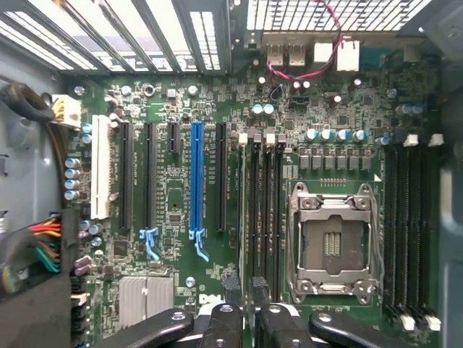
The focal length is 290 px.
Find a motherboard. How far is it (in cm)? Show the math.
Pixel: (205, 180)
Endpoints: (66, 199), (437, 202)
Size in the image = √((437 − 66)² + (202 − 199)²) = 371 px
Physical size ≈ 31.8 cm
Depth = focal length × physical size / size in the image = 290 × 31.8 / 371 = 24.9 cm
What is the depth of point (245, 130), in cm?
24.6
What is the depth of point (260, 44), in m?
0.22
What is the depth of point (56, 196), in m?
0.24
